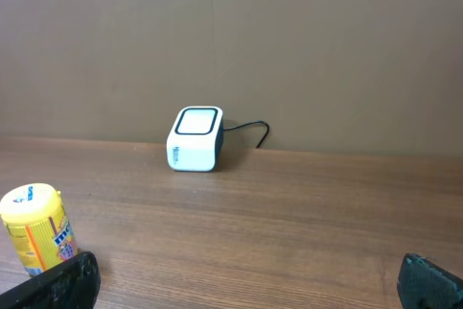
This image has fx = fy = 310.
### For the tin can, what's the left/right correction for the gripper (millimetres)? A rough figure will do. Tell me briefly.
Looks like 226 mm left.

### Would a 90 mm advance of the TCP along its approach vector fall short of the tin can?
yes

